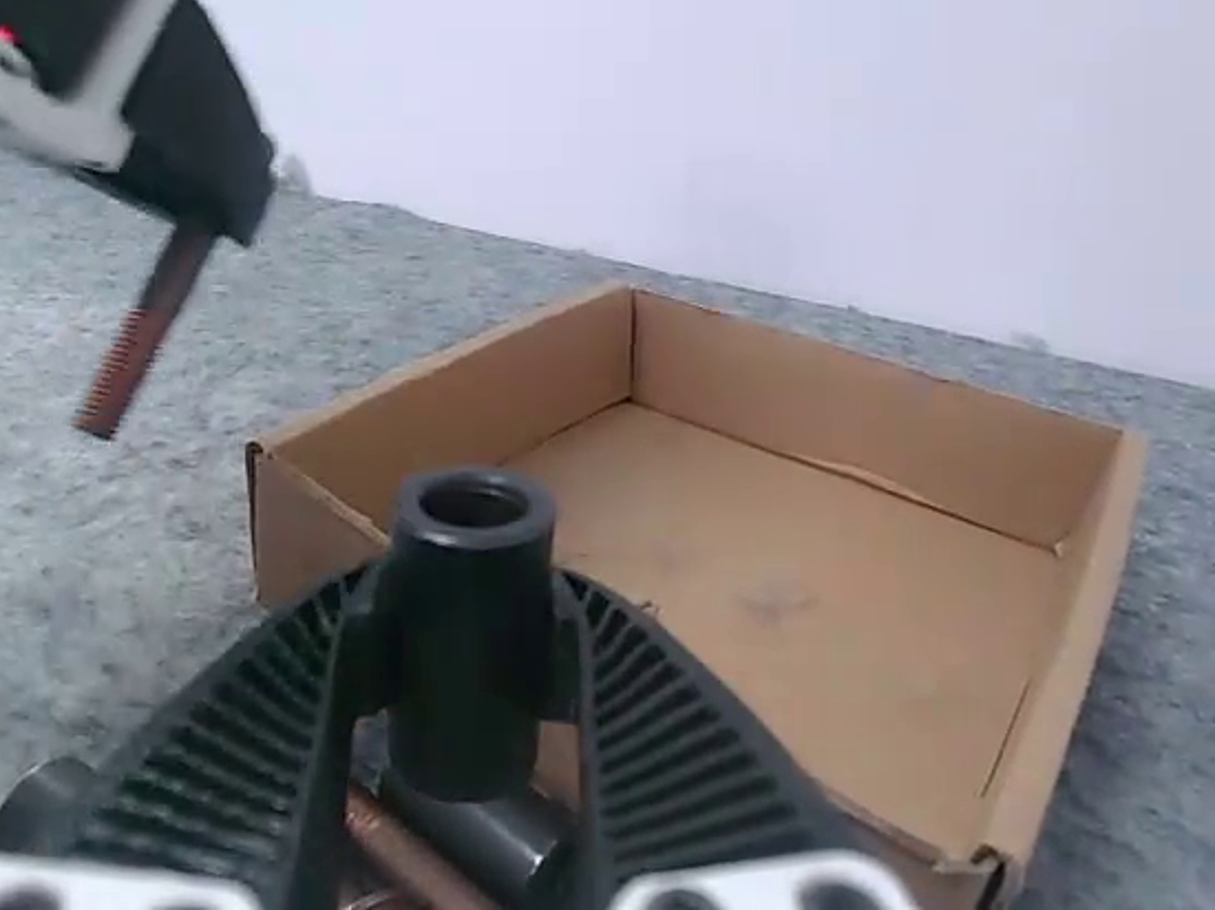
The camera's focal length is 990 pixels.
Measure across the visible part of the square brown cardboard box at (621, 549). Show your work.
Real span ≈ 16.4 cm
Opposite edges: (258, 442), (1086, 686)
Span in pixels = √((1086 − 258)² + (686 − 442)²) = 863 px
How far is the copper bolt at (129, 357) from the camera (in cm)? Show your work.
Real span ≈ 4.6 cm
Opposite edges: (89, 434), (197, 231)
Span in pixels = √((197 − 89)² + (434 − 231)²) = 230 px
Distance = focal length × real span ÷ span in pixels = 990 × 4.6 ÷ 230 = 19.8 cm
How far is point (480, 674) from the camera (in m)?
0.113
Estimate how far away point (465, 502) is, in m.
0.117
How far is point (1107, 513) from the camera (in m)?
0.214
